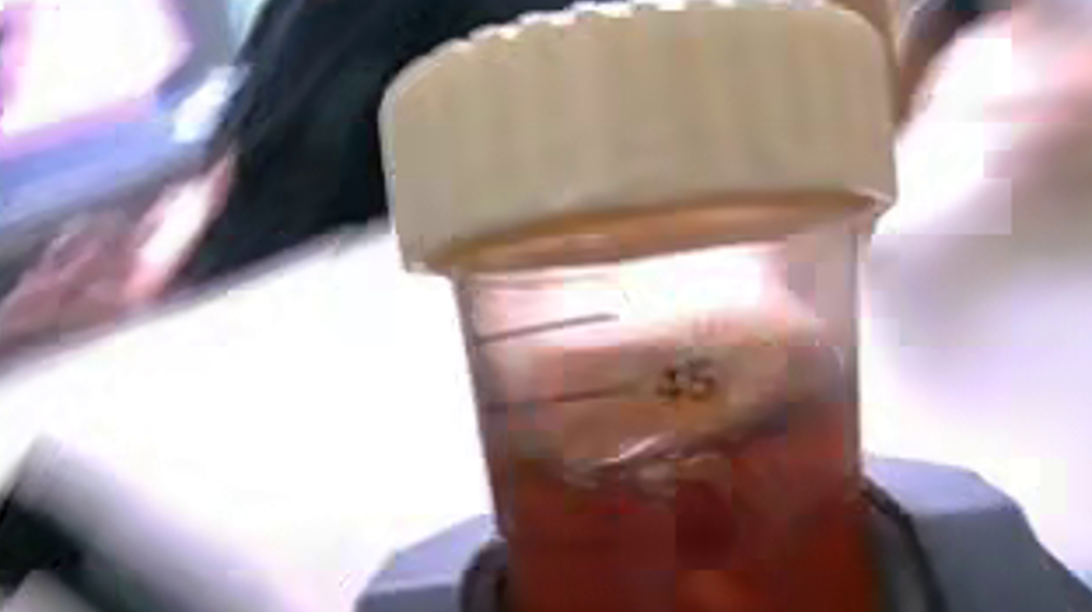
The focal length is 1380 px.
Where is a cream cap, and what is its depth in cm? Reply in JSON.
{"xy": [652, 103], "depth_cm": 7.8}
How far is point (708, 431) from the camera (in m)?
0.085
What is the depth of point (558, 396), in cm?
8.8
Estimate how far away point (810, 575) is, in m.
0.088
